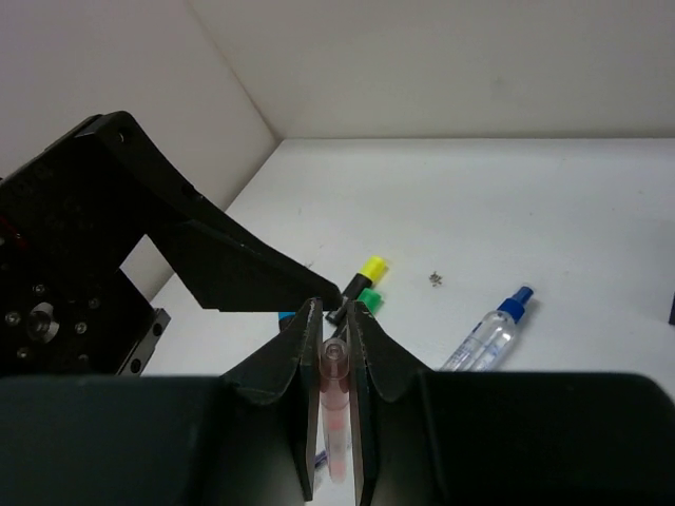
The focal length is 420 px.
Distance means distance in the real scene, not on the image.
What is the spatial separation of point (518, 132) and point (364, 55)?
0.253 m

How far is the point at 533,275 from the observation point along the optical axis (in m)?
0.449

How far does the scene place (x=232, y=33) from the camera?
72.2 cm

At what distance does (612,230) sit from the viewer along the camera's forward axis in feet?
1.448

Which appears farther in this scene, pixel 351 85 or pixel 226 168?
pixel 226 168

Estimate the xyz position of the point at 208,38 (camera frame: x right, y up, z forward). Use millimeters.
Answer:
(-228, 387, 749)

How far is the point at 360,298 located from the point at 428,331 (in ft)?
0.312

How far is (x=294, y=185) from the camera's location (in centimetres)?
77.5

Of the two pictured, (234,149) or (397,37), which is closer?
(397,37)

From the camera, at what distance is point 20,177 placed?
134mm

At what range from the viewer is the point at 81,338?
0.159m

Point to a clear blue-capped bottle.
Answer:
[488,331]

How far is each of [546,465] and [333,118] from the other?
78.6 centimetres

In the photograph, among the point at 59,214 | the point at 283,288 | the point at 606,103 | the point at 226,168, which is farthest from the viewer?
the point at 226,168

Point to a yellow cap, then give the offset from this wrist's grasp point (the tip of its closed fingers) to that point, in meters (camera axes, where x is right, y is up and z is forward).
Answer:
[371,266], offset (0.049, 0.002, 0.391)

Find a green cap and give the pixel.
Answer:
(366, 299)

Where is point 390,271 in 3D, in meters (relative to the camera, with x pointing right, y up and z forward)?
(0.074, -0.026, 0.539)

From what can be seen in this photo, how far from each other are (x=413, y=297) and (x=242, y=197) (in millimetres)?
465

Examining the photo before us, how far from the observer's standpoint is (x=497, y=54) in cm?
51.5

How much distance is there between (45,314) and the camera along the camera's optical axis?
0.484 ft
